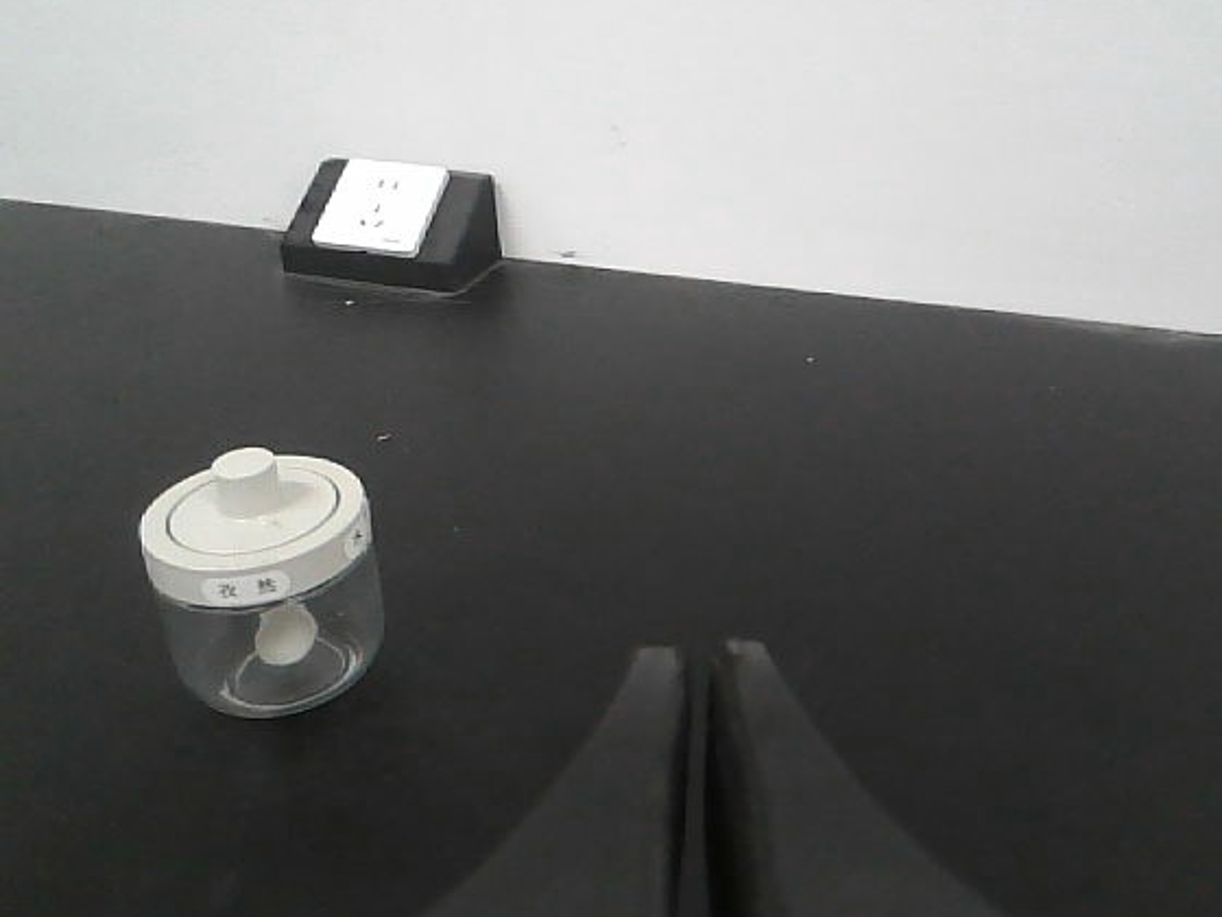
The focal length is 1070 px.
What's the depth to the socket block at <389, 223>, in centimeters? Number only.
82.7
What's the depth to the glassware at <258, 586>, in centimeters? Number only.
38.3
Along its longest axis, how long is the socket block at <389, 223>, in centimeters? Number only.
15.4
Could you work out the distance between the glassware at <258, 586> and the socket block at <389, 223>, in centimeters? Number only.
50.5
